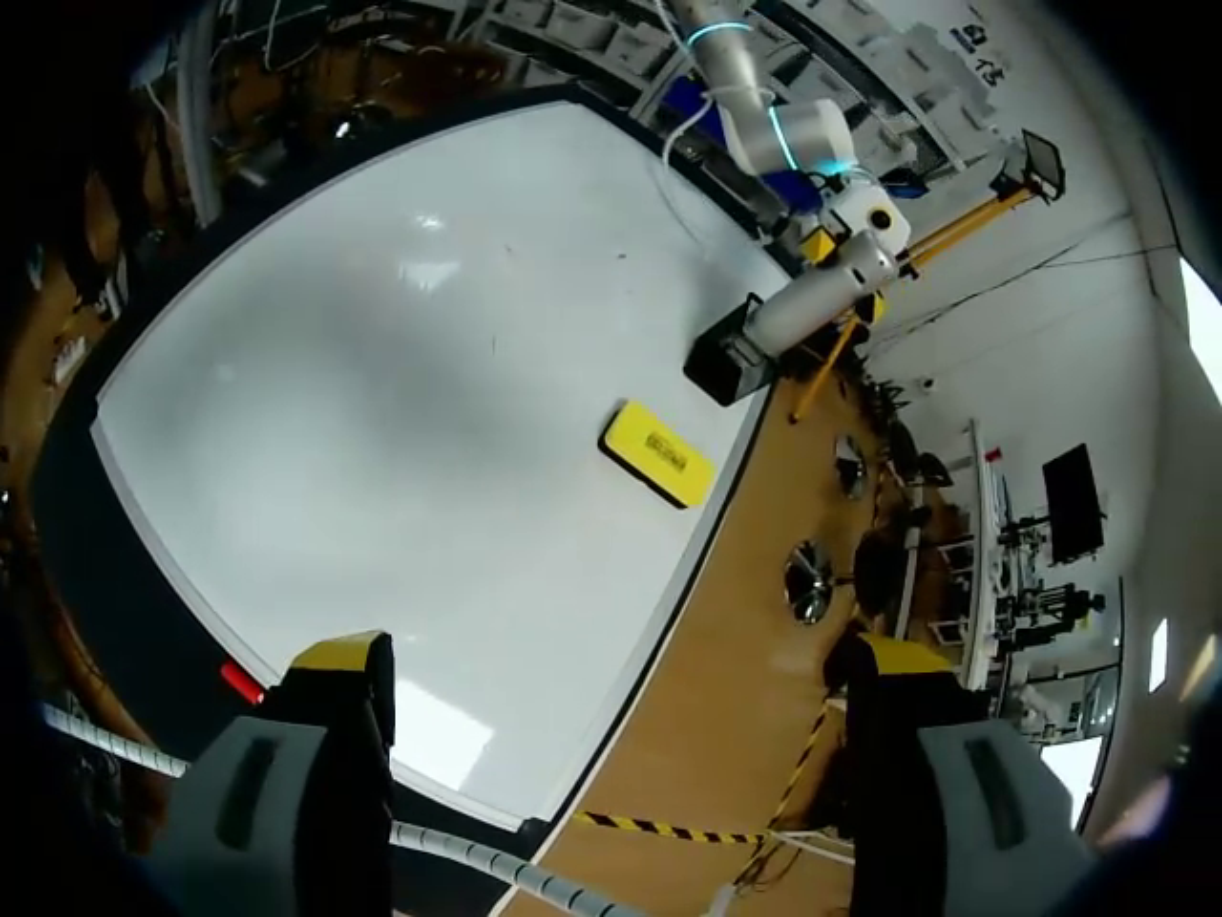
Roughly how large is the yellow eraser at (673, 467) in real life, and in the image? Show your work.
Real size ≈ 11.2 cm
Opposite edges: (613, 421), (707, 493)
Size in pixels = √((707 - 613)² + (493 - 421)²) = 118 px
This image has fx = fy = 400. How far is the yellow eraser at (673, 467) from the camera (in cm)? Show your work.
Depth = focal length × real size / size in pixels = 400 × 11.2 / 118 = 38.0 cm
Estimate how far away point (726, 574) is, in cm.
139.7
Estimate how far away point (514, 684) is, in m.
0.271
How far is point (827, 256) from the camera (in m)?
0.277
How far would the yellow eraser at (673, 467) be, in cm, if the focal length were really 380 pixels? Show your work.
Depth = focal length × real size / size in pixels = 380 × 11.2 / 118 = 36.1 cm
